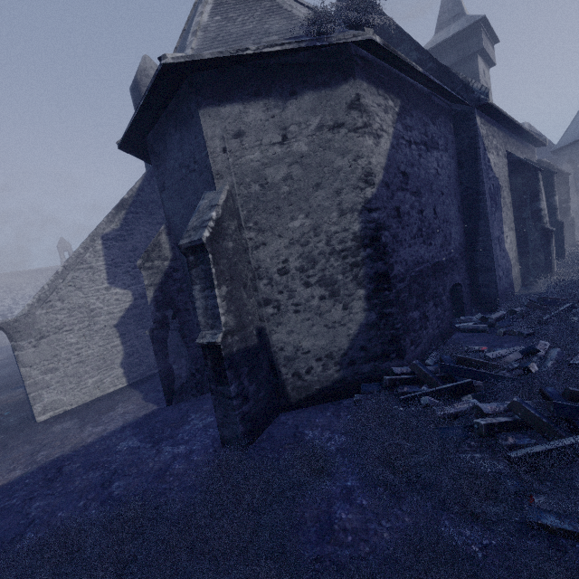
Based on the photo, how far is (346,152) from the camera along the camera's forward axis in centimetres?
604

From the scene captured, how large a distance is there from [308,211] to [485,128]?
8.60 meters

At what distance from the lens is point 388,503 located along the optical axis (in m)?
3.82

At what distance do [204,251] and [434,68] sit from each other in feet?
34.6

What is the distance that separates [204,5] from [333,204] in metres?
5.52

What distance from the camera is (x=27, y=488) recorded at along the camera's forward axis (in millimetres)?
5793

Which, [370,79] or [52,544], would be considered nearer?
[52,544]

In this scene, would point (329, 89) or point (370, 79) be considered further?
point (370, 79)

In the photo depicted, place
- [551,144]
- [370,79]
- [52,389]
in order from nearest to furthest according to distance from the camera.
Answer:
[370,79] → [52,389] → [551,144]

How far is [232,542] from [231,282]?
153 inches

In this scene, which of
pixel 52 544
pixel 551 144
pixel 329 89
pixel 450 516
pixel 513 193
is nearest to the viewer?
pixel 450 516

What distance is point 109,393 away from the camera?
10.3m

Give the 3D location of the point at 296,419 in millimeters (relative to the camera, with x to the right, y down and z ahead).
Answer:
(146, 2790, 6223)

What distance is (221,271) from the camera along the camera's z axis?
18.0ft

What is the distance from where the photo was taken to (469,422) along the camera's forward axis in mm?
4582

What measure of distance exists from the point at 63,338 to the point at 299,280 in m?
8.55

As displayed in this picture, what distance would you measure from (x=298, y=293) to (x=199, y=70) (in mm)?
4829

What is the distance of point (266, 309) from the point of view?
6.32 metres

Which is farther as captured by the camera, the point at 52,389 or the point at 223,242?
the point at 52,389

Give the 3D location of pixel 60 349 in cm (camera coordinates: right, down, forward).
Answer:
(-751, 197, 948)

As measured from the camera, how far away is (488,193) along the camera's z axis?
1000cm

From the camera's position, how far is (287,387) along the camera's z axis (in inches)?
257

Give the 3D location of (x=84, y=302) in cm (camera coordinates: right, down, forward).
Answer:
(-711, 45, 1004)
